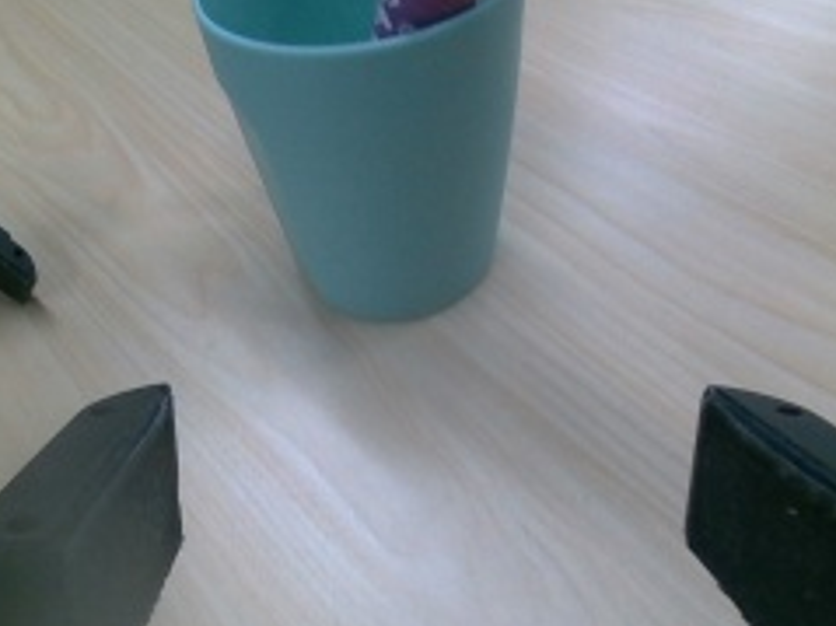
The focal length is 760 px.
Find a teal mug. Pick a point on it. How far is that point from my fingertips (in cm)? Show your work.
Where the fingertips would meet: pixel (426, 428), depth ≈ 11.2 cm
Teal mug: pixel (376, 117), depth ≈ 18.3 cm
Ahead = object depth - fingertip depth = 18.3 - 11.2 = 7.1 cm
Right of the fingertips ≈ -0.6 cm
Down from the fingertips ≈ -7.1 cm
Distance = sqrt(ahead^2 + right^2 + down^2) = sqrt(7.1^2 + (-0.6)^2 + (-7.1)^2) = 10.1 cm
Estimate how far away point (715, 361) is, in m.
0.228
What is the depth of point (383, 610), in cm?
19.4
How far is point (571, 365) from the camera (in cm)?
23.4
